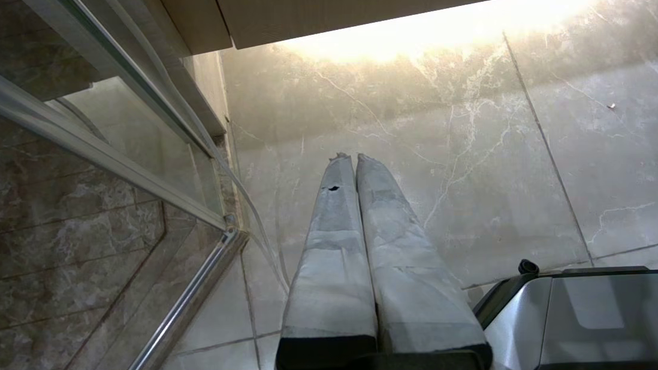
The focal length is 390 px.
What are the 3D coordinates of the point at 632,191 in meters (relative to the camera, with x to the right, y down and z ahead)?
(0.479, 0.011, 0.613)

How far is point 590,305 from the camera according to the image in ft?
1.35

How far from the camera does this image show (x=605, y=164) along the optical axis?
0.62 m

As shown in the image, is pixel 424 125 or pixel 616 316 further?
pixel 424 125

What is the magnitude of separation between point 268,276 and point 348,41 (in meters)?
0.42

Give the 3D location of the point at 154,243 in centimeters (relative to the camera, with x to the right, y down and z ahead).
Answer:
(-26.1, 8.7, 56.6)

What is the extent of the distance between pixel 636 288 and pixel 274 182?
47.9cm

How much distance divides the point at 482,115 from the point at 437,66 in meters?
0.12

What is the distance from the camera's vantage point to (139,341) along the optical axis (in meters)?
0.53

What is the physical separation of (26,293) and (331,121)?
524 millimetres

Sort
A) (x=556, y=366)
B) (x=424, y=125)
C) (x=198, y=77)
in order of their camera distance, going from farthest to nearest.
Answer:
(x=424, y=125)
(x=198, y=77)
(x=556, y=366)

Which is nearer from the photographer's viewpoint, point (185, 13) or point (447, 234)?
point (185, 13)

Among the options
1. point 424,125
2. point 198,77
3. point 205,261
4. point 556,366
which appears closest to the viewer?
point 556,366

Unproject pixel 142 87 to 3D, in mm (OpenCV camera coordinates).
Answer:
(-187, -98, 378)

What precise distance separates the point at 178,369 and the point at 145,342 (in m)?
0.06

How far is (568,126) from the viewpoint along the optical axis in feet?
2.09

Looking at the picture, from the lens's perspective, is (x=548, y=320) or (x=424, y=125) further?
(x=424, y=125)

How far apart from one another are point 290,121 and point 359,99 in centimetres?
12.2

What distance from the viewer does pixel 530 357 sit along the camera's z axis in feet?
1.29

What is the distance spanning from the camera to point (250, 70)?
0.67 meters

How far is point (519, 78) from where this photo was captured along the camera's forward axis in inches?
25.96

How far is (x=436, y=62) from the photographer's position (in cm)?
66.8

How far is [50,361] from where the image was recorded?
51.7cm
